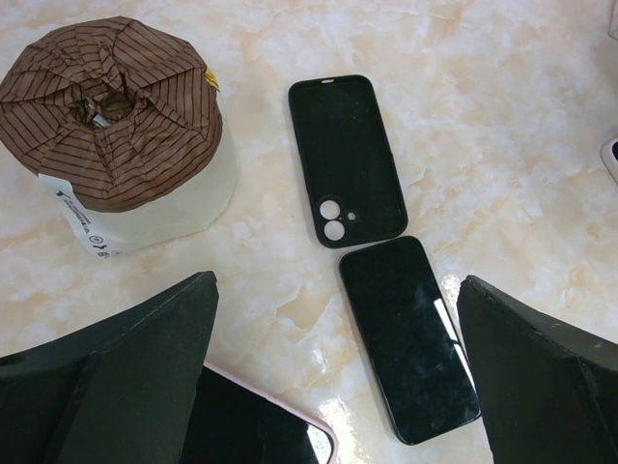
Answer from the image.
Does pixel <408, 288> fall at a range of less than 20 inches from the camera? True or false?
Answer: true
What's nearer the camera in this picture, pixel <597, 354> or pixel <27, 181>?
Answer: pixel <597, 354>
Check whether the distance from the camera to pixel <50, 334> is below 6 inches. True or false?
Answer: false
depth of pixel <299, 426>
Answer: around 11.5 inches
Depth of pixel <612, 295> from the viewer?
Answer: around 13.2 inches
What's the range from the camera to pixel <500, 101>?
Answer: around 15.0 inches
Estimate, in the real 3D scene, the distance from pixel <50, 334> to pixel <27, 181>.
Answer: around 4.9 inches
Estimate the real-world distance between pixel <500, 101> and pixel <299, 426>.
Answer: around 13.0 inches
